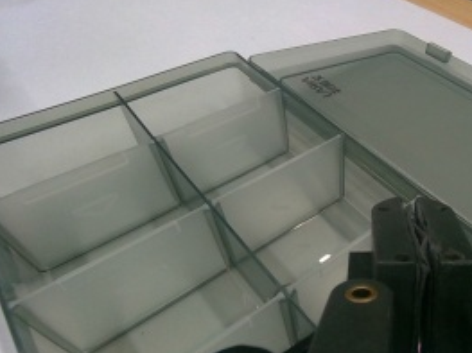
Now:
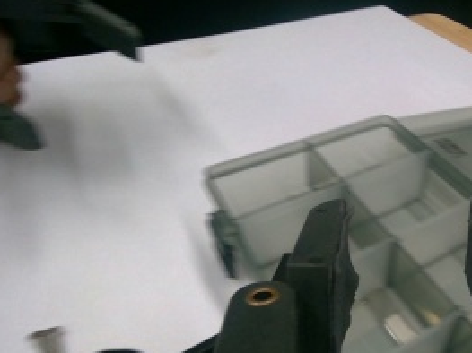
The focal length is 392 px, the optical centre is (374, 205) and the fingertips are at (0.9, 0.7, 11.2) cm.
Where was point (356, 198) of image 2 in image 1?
[171, 159]
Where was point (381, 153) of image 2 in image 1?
[224, 100]
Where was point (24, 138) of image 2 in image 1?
out of view
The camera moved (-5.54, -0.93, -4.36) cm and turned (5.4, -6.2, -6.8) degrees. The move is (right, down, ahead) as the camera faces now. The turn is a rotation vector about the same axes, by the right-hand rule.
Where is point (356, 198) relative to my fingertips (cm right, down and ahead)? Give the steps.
Same point in image 1: (171, 159)
Lens distortion: small
Without the rotation = (171, 159) rotated by (-5.4, 6.2, 6.8) degrees = (228, 177)
Shift in x = 228 − 356 = -128 px
Pixels from centre = 228 − 374 = -146 px
Depth = (focal length × move right − pixels from centre × move ahead) / shift = (392 × (-5.54) − (-146) × (-4.36)) / (-128) = (-2171.68 − 636.56) / (-128) = -2808.24 / (-128) = 21.9 cm
Right of the camera = (x − centre x) × depth / focal length = (356 − 374) × 21.9 / 392 = -1.0 cm
Down from the camera = (y − centre y) × depth / focal length = (198 − 205) × 21.9 / 392 = -0.4 cm
Offset = (right, down, depth) − fingertips = (-1.0, -0.4, 21.9) − (0.9, 0.7, 11.2) = (-1.9, -1.1, 10.7) cm
Between the fingers? no
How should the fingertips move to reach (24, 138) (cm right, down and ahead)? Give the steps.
Same point in image 1: out of view, so can't triangulate
Estimated depth ≈ 20.6 cm
Right of the camera ≈ -18.6 cm
Down from the camera ≈ -3.6 cm
Offset = (right, down, depth) − fingertips = (-18.6, -3.6, 20.6) − (0.9, 0.7, 11.2) = (-19.5, -4.3, 9.4) cm
Between the fingers? no
